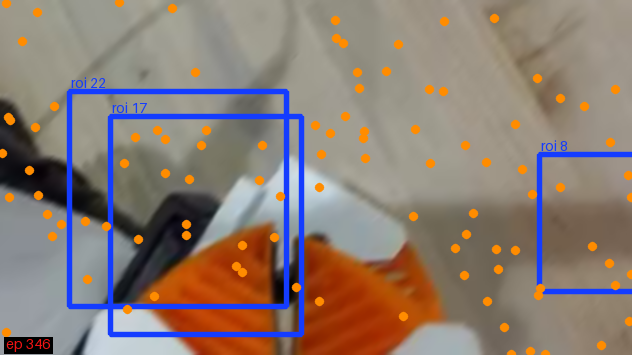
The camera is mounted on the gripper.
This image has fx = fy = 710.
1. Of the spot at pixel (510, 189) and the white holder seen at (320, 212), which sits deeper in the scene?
spot at pixel (510, 189)
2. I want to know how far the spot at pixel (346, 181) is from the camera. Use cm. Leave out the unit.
43.6
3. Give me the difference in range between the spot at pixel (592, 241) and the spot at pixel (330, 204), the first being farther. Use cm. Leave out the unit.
16.6
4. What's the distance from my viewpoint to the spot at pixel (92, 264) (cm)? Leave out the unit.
23.7
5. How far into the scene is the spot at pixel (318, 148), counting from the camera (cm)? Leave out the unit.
43.9
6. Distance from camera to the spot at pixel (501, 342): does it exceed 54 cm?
No.
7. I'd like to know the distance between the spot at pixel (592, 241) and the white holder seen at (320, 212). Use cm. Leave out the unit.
23.0
